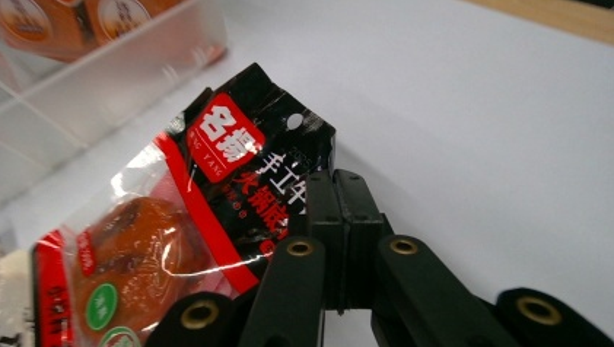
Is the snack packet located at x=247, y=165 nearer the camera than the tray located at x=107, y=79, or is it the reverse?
snack packet
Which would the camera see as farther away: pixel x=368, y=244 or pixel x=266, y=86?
pixel x=266, y=86
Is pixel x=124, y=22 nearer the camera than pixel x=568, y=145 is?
No
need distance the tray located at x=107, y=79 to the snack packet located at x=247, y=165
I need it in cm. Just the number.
12.8
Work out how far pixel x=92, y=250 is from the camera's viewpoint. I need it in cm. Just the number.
13.0
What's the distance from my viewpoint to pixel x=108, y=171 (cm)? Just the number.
19.9
